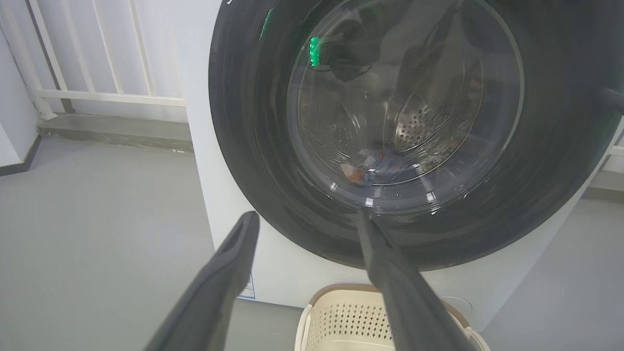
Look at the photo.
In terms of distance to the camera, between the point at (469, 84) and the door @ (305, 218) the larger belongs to the door @ (305, 218).
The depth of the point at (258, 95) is 0.32 meters.
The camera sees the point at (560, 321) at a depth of 0.55 meters.
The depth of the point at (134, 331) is 0.49 meters.
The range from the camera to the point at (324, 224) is 0.38 meters.
